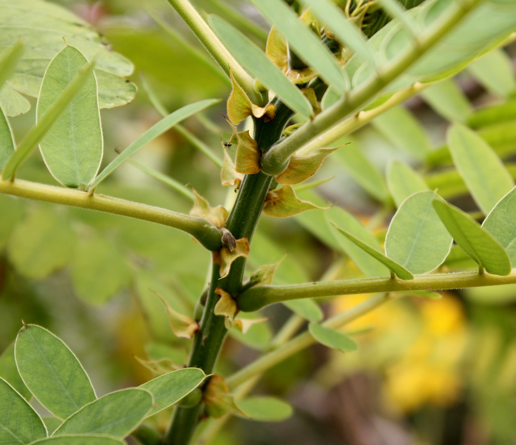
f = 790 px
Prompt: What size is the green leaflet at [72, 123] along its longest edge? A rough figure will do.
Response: approx. 4 centimeters

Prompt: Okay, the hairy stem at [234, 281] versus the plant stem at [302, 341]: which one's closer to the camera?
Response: the hairy stem

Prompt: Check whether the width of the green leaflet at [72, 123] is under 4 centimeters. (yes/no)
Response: yes

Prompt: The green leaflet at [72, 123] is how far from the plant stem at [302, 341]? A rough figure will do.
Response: approx. 11 centimeters

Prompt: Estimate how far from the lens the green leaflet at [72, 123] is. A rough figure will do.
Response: approx. 20 centimeters

